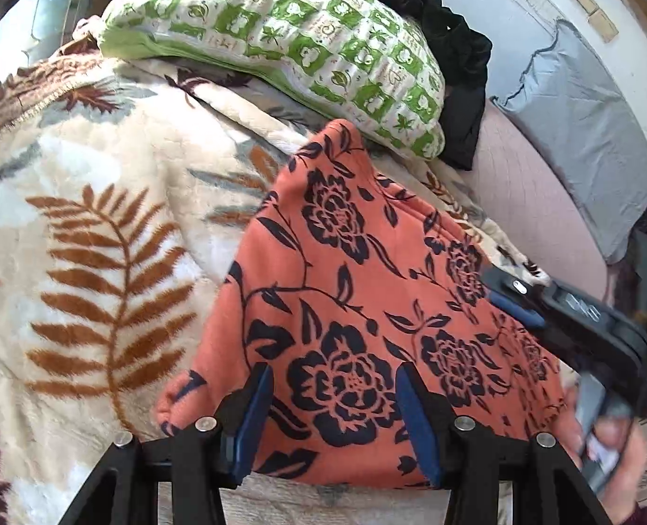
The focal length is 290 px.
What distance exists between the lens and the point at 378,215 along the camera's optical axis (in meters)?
0.254

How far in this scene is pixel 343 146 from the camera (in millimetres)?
251

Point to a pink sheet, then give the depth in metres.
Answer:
(521, 197), 0.467 metres

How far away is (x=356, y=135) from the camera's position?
0.884 ft

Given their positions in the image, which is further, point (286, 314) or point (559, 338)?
point (559, 338)

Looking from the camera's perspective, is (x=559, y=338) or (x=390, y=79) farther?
(x=390, y=79)

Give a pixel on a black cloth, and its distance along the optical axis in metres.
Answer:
(455, 75), 0.408 metres

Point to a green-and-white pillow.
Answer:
[287, 41]

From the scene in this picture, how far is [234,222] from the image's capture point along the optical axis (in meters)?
0.209

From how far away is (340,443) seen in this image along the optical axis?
4.71 inches

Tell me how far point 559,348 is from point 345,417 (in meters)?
0.202

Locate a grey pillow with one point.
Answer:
[584, 135]

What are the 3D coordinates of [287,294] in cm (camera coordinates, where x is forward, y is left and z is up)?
(14.9, 1.9, -1.7)

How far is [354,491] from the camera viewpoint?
0.448 ft

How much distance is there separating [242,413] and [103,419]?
83 millimetres

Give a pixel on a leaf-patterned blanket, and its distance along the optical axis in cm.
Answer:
(98,253), 13.9 cm

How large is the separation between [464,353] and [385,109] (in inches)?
11.16

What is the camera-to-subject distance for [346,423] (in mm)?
128

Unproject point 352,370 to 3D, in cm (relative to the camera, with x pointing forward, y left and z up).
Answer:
(14.9, -1.6, -5.9)

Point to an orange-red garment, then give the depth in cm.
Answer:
(357, 300), 18.5 cm

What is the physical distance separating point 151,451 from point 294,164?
194 mm

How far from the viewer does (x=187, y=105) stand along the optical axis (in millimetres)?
254

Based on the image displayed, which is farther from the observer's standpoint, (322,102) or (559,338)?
(322,102)
